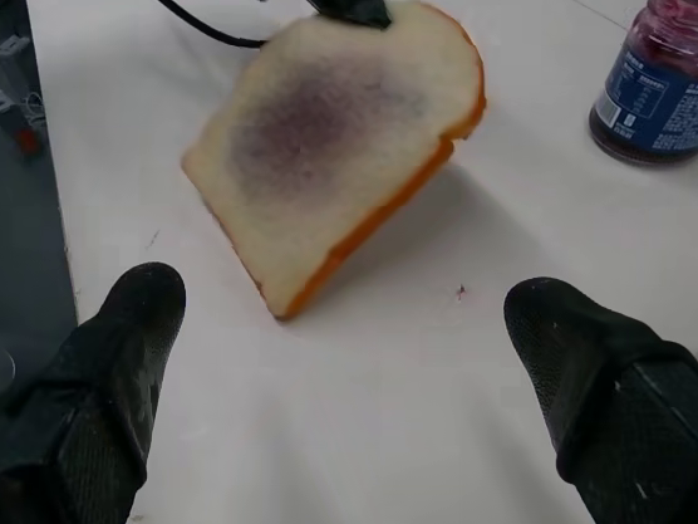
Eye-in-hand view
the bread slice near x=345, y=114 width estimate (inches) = 5.2
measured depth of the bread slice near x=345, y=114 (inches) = 8.4
